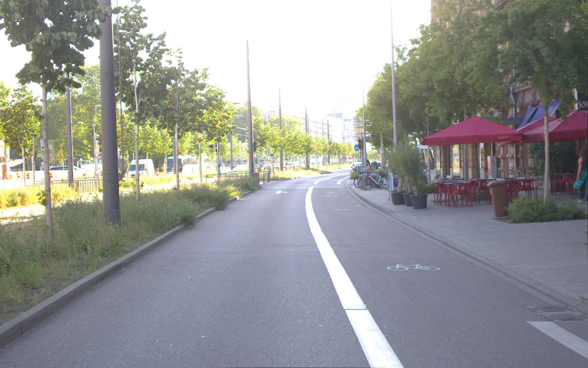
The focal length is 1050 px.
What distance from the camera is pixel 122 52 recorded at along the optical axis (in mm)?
26416

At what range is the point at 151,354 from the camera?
8.81 metres

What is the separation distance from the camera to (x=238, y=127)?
57.1 meters

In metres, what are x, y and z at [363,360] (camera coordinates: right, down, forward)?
(0.58, 1.46, 8.58)

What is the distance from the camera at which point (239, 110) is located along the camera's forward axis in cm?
5643

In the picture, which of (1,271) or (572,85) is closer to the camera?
(1,271)

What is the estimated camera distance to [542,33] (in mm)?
24736

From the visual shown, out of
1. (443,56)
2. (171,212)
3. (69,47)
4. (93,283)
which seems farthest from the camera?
(443,56)

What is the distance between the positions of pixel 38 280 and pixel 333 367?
17.3ft

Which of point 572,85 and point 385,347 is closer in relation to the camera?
point 385,347

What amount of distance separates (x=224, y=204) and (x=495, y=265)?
63.8 feet

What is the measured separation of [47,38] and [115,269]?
12.2 feet

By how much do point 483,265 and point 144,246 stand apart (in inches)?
243

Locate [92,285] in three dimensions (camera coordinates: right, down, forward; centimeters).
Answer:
(-243, 126, 1276)

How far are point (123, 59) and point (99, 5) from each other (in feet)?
29.7

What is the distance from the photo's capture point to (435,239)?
22671mm

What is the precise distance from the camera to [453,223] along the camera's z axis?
27043 mm

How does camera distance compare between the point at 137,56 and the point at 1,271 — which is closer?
the point at 1,271

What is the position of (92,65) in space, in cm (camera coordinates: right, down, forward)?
(-302, -173, 1590)

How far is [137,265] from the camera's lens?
52.6 ft

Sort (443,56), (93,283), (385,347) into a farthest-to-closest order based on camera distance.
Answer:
1. (443,56)
2. (93,283)
3. (385,347)

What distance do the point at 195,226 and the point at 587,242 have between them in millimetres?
9893

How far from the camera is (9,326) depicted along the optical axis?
980 centimetres
